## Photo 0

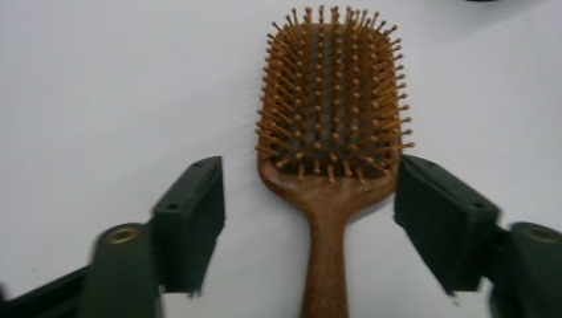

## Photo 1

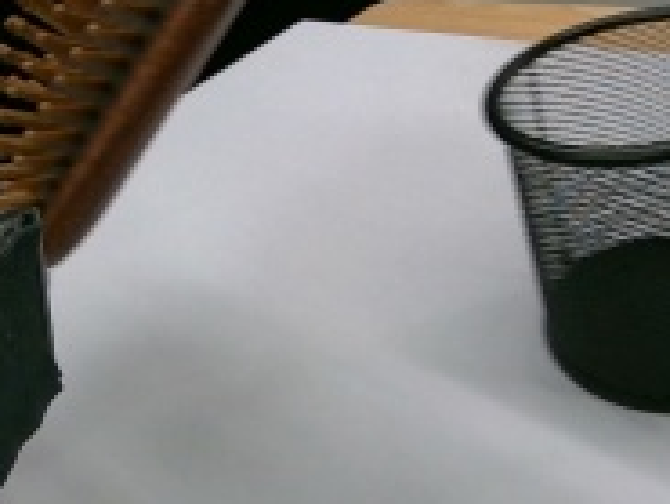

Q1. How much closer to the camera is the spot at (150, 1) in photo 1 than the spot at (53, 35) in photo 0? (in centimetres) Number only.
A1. 4.8

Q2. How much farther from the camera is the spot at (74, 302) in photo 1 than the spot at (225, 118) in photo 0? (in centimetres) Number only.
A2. 20.7

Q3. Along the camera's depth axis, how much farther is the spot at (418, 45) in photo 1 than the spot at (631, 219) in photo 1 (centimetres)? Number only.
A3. 32.5

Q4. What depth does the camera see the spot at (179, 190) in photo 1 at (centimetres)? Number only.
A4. 46.6

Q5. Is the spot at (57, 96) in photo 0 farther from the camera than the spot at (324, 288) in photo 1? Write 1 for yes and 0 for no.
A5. 0

